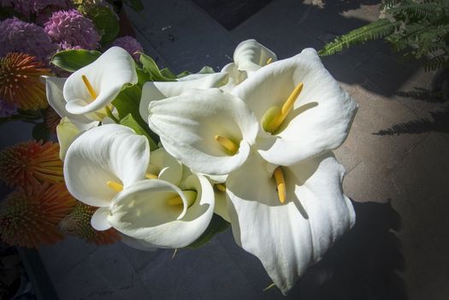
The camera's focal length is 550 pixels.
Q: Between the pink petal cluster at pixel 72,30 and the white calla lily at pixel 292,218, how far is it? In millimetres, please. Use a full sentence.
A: The segment joining the white calla lily at pixel 292,218 and the pink petal cluster at pixel 72,30 has a length of 405 mm.
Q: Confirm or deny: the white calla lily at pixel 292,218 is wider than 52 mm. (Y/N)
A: Y
